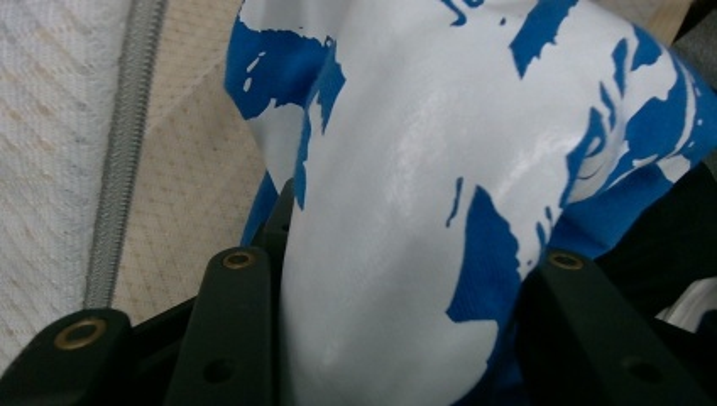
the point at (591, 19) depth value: 64 mm
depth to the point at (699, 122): 74 mm
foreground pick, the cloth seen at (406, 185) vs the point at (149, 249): the cloth seen at (406, 185)
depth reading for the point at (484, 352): 65 mm
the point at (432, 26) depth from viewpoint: 61 mm
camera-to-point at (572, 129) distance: 60 mm
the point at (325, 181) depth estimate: 63 mm
